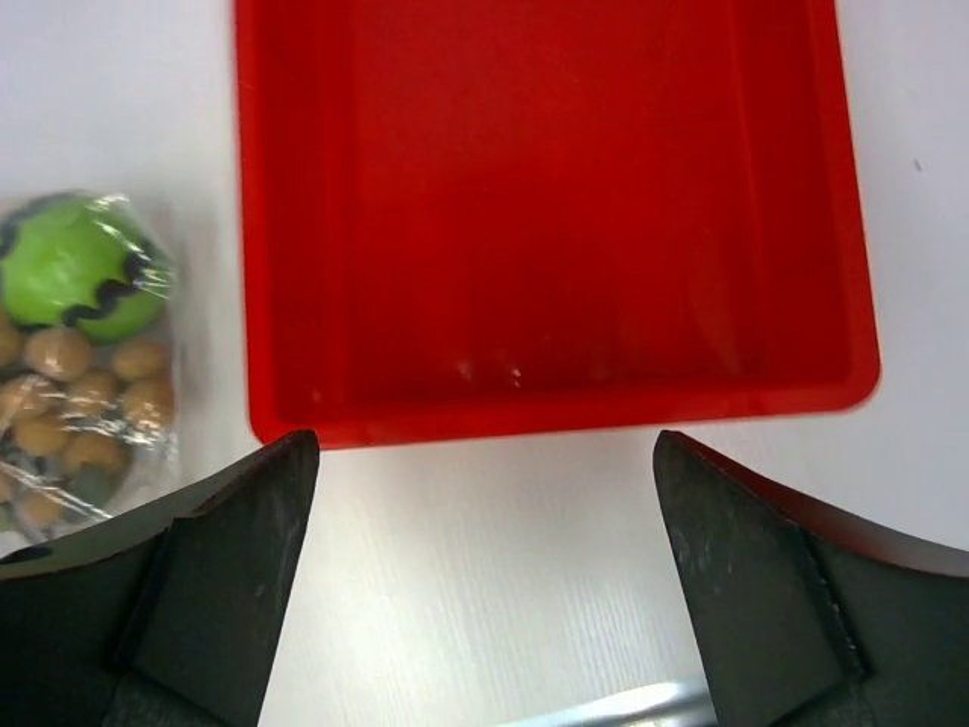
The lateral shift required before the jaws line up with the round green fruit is 8.1 inches to the left.
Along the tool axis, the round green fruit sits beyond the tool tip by 6.0 inches.
